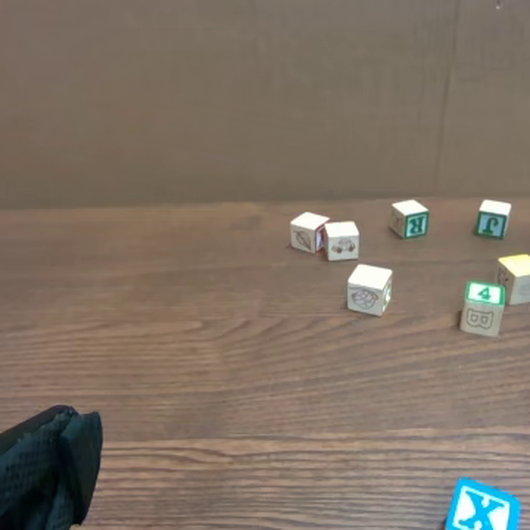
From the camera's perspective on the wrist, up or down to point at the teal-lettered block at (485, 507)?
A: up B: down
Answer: B: down
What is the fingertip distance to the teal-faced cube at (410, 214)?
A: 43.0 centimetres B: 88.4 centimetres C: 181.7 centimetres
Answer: A: 43.0 centimetres
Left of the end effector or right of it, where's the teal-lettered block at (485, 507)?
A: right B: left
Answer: A: right
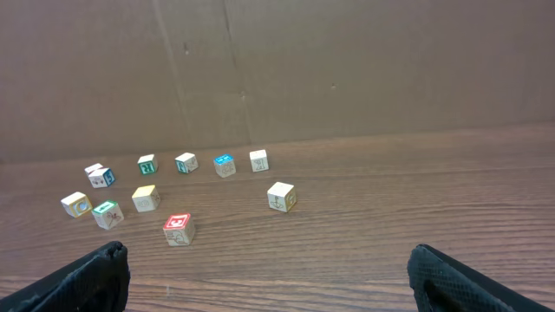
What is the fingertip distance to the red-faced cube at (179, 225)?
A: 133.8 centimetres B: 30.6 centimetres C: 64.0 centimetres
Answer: B: 30.6 centimetres
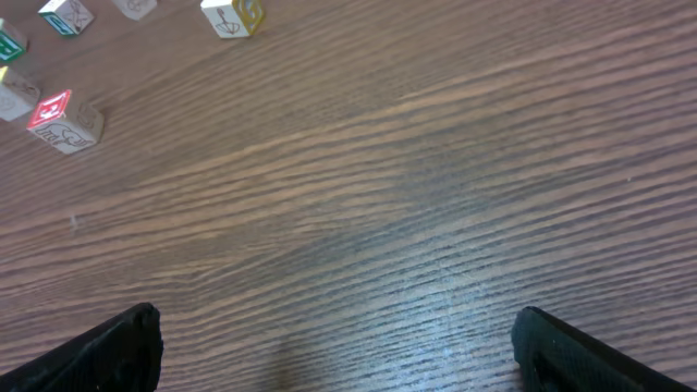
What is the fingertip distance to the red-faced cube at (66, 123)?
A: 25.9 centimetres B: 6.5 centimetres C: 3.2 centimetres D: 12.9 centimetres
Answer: A: 25.9 centimetres
